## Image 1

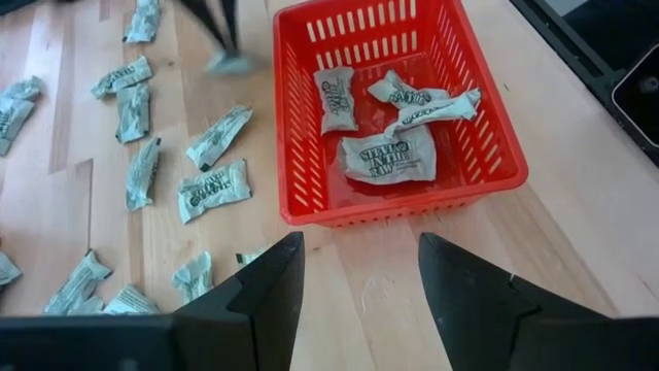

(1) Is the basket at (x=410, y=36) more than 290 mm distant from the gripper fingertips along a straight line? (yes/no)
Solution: No
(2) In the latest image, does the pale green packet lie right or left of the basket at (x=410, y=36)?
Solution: left
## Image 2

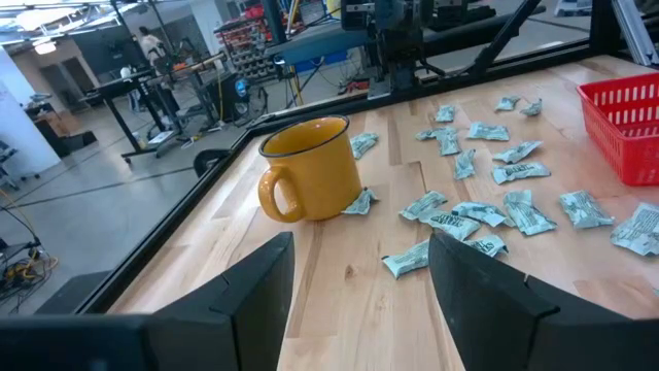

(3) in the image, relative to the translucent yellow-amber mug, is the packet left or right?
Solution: right
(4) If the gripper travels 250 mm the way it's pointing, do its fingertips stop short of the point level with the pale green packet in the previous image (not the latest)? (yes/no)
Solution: No
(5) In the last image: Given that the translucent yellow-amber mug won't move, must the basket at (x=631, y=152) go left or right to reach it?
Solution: left
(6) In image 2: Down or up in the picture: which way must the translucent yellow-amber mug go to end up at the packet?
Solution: down
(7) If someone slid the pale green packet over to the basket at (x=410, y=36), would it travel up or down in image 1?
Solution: up
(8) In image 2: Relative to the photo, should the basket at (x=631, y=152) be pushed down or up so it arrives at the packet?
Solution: down
